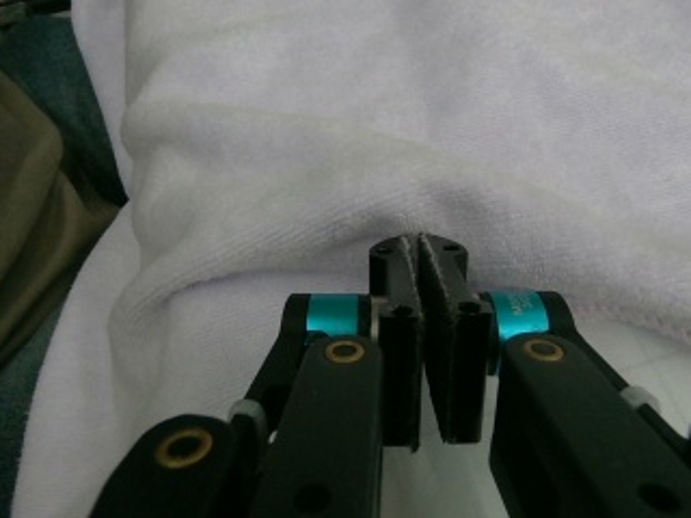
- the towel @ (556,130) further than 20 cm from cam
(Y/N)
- N
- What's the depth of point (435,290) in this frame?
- 9.1 cm
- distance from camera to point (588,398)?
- 5.9 cm
